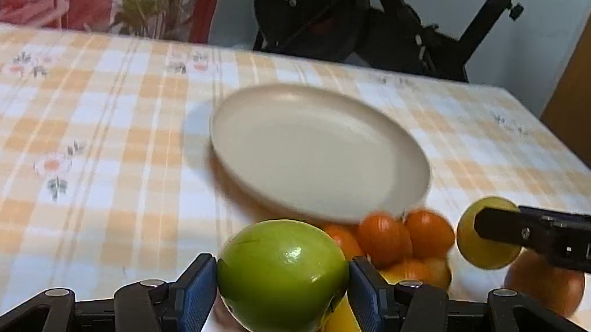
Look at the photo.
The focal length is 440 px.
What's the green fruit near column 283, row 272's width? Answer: approx. 1.6 inches
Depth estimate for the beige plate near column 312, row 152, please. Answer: approx. 15.2 inches
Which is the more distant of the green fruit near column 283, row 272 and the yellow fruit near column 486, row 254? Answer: the yellow fruit
